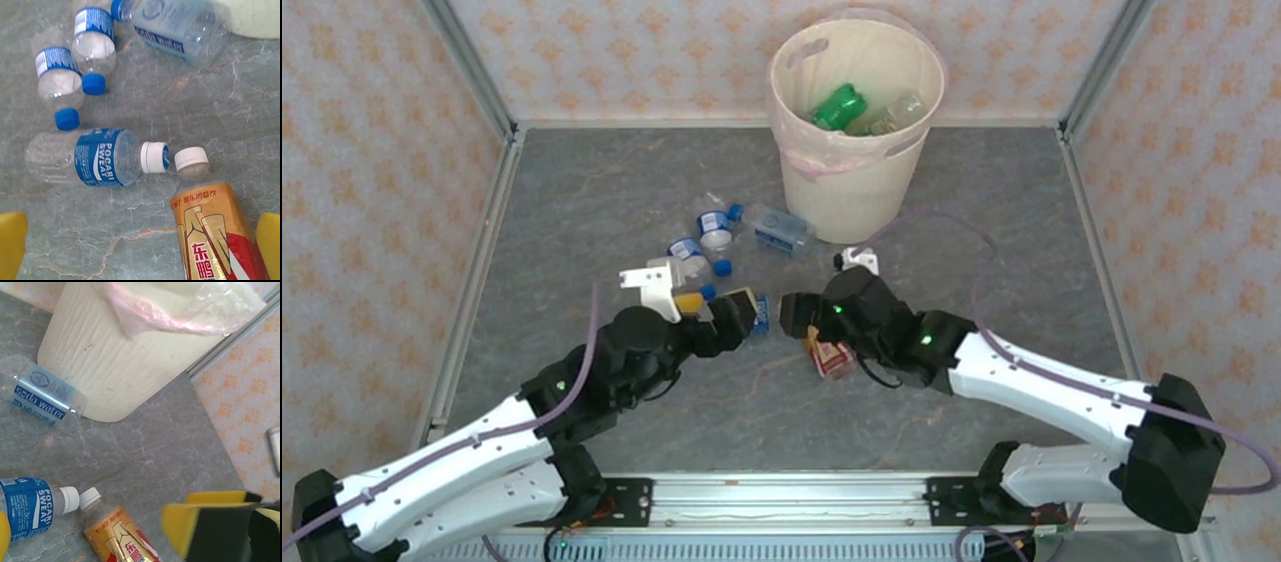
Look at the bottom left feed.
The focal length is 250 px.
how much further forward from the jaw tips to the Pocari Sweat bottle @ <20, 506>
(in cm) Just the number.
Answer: 10.7
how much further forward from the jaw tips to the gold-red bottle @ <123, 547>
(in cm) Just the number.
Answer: 12.7
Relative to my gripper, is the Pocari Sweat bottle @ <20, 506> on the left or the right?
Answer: left
